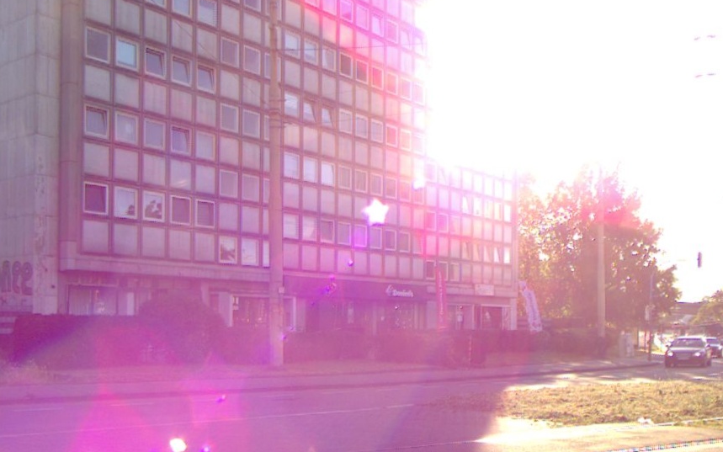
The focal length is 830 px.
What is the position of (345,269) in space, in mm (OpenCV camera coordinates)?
(-910, 2329, 45262)

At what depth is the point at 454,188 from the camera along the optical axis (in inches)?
2161

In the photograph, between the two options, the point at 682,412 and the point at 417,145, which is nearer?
the point at 682,412

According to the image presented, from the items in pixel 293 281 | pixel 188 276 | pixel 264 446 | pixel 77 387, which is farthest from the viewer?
pixel 293 281

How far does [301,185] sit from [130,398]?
26.9m

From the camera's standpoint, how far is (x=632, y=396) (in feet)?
52.1

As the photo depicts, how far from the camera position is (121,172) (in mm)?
33525

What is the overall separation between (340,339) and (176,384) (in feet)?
45.1

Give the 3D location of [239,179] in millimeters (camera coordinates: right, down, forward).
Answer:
(-5778, -2052, 38879)

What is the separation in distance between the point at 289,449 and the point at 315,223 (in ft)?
113

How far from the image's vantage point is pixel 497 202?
5981 centimetres

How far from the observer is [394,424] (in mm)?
11730

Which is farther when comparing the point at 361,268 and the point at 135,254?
the point at 361,268

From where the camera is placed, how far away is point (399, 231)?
166 ft

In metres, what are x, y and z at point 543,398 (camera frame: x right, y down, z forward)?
(3.39, 3.11, 15.59)

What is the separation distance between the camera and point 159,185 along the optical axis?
115ft

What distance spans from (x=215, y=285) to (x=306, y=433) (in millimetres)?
27113

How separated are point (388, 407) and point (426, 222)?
42.2 metres

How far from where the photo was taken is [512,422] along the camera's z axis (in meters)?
12.5

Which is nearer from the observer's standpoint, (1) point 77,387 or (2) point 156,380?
(1) point 77,387

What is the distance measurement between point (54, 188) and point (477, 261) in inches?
1279

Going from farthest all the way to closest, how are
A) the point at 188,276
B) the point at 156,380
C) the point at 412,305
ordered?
the point at 412,305
the point at 188,276
the point at 156,380

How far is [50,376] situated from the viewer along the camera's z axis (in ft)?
60.5
